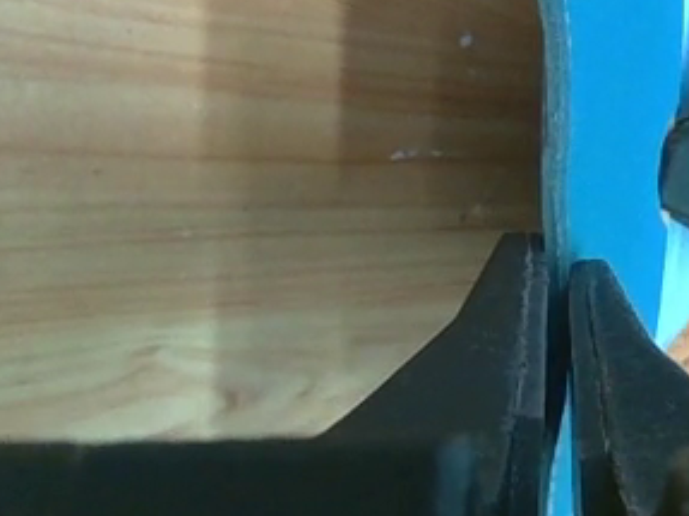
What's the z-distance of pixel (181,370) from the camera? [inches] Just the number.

6.3

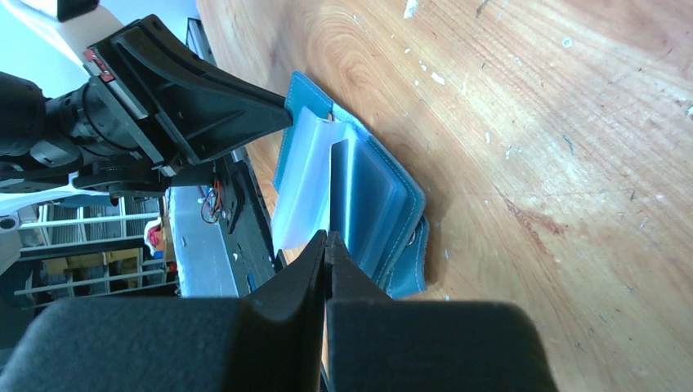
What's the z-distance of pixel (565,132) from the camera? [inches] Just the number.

4.5

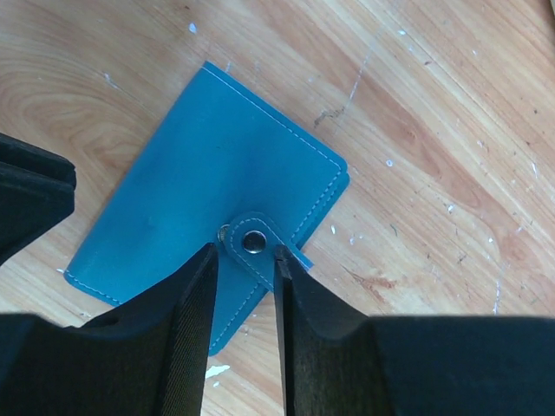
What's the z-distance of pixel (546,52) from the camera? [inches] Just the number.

6.9

